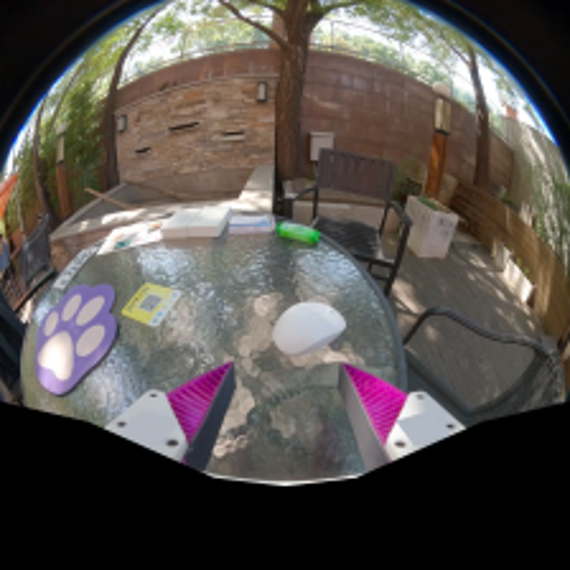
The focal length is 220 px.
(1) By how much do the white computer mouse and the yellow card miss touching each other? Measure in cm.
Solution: 16.5 cm
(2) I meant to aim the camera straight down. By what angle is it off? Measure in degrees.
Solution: 50 deg
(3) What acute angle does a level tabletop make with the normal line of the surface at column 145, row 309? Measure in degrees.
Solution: 90 deg
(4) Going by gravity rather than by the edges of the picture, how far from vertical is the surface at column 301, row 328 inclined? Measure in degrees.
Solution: 52 deg
